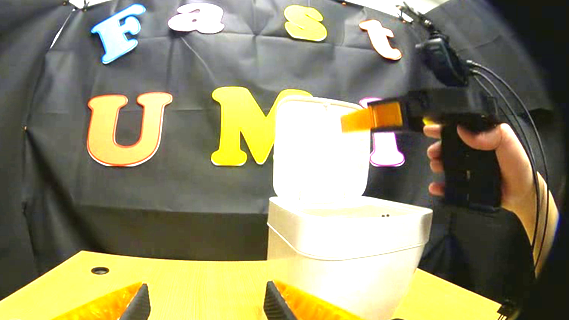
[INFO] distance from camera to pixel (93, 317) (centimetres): 6.0
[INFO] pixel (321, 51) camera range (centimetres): 90.2
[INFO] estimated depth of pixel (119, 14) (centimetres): 68.4
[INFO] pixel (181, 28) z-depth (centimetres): 76.0
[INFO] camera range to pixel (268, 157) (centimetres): 76.4
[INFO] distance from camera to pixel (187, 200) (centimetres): 66.7
